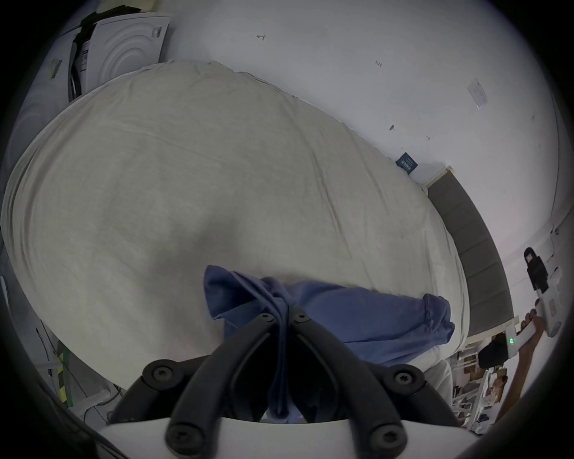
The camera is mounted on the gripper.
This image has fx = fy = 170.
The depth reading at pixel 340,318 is 20.5 cm.
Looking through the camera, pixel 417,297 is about 34.0 cm away.
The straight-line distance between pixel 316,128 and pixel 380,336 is 62.7 cm.
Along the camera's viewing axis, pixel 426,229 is 58.0 cm out.
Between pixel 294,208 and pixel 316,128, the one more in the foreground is pixel 294,208.
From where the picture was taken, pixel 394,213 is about 47.7 cm away.
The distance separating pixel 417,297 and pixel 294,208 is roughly 39.6 cm.
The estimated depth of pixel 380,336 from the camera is 22.4 cm.
